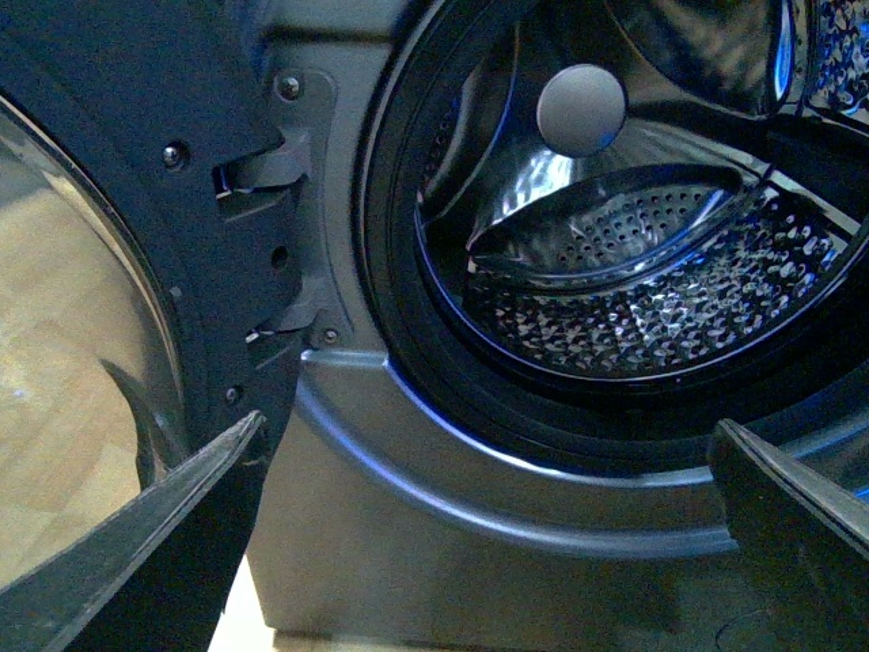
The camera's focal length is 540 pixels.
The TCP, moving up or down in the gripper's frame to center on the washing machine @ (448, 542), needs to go 31cm down.
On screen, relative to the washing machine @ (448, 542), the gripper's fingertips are higher.
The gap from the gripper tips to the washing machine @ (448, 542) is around 38cm.
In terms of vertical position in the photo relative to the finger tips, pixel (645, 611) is further down.
